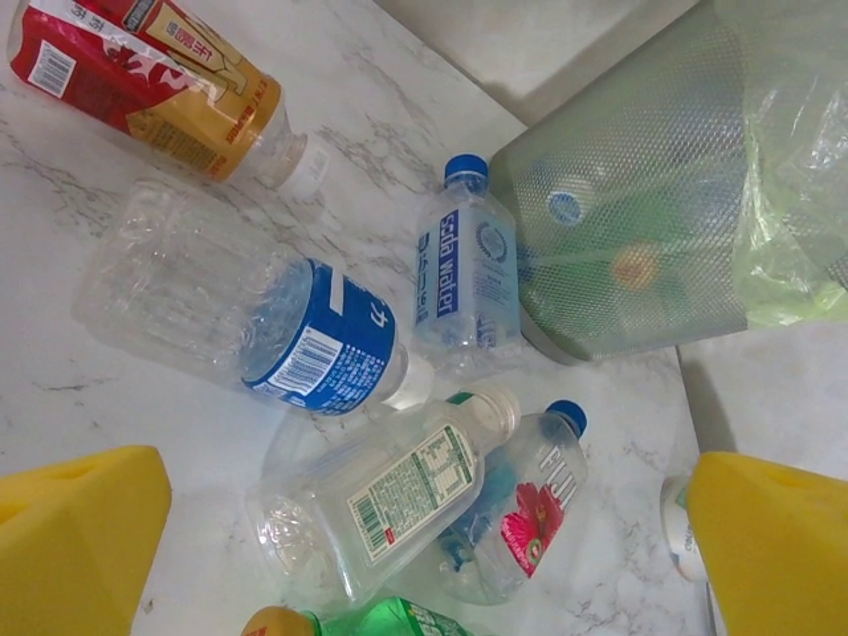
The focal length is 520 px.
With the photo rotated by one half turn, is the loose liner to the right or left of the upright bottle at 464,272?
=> left
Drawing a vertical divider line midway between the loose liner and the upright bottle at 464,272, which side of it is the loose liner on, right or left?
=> right
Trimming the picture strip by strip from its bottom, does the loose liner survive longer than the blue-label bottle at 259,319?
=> yes
